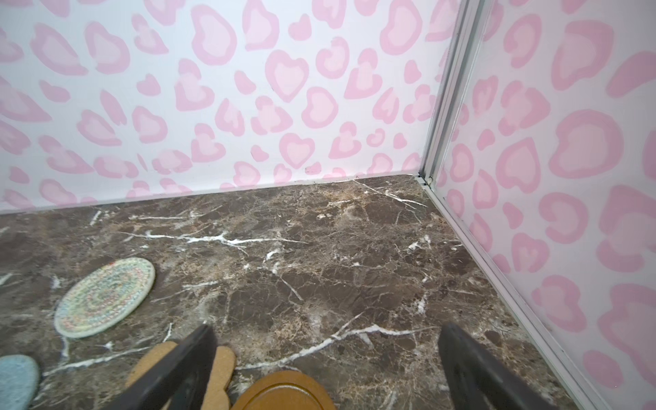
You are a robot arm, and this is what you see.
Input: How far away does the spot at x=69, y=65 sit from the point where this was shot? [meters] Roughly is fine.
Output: 0.35
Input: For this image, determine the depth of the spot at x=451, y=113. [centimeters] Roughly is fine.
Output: 44
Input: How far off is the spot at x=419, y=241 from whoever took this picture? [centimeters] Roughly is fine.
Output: 36
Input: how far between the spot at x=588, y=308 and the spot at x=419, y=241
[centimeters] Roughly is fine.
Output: 19
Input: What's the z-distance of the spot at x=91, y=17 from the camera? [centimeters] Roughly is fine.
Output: 33
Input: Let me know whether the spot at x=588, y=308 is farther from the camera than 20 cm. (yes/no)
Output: yes
